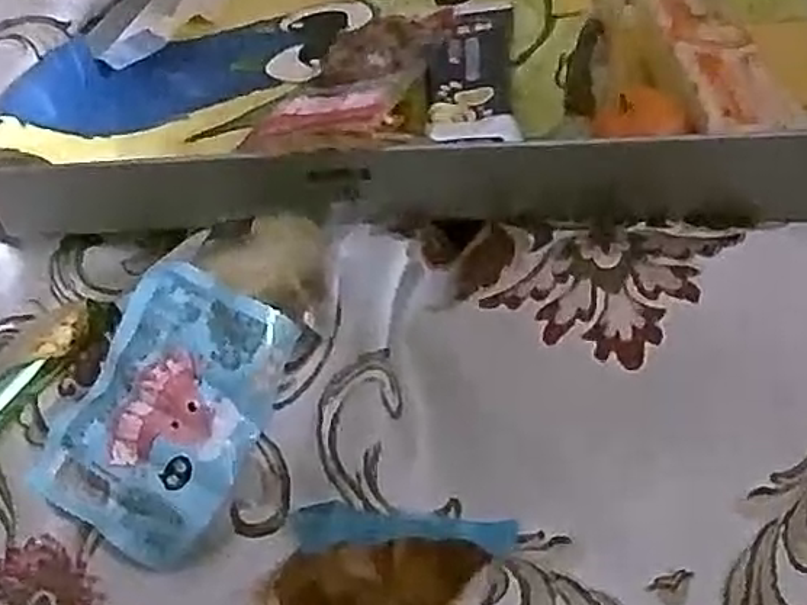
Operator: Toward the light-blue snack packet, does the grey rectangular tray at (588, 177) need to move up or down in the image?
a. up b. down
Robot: b
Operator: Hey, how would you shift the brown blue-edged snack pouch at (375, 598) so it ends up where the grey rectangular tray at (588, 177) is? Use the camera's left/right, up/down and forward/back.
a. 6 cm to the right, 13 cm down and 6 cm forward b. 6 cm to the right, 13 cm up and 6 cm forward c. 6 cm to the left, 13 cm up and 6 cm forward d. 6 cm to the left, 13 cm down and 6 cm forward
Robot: b
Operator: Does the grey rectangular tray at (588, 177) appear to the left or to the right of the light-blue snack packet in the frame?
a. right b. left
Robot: a
